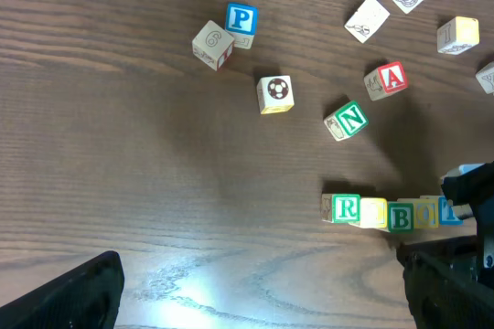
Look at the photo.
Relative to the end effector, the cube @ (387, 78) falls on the right.
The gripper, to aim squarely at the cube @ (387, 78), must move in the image up.
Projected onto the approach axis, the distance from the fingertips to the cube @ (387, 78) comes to ten inches.
